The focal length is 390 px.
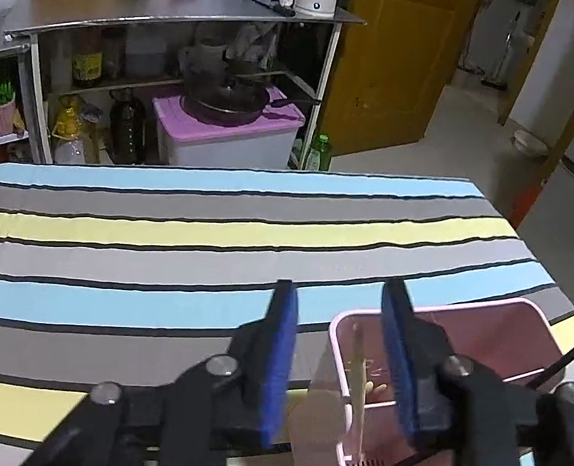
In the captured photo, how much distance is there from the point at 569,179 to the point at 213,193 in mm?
1082

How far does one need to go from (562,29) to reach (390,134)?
5.493 feet

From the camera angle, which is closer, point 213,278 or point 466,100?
point 213,278

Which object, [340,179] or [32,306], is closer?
[32,306]

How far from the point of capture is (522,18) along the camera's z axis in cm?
295.7

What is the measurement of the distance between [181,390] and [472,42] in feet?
12.425

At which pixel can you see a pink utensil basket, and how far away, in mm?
(502, 326), 233 mm

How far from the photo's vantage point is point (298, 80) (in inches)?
59.40

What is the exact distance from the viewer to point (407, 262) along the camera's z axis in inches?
16.89

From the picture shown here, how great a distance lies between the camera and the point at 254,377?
0.272ft

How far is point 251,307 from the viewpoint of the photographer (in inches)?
13.83

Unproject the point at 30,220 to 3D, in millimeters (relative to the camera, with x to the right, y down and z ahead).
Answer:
(-290, -5, 371)

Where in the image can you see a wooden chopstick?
[359, 389]

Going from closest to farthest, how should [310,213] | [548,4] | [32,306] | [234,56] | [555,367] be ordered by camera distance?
1. [555,367]
2. [32,306]
3. [310,213]
4. [234,56]
5. [548,4]

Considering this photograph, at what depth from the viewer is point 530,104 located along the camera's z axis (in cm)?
245.5

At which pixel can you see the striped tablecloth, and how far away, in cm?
(153,249), 38.1 cm

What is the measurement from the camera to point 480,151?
226.3 cm

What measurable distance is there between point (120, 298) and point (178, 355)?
3.03 inches

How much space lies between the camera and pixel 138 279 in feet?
1.146

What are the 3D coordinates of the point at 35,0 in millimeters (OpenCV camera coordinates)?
(-857, -706, 911)
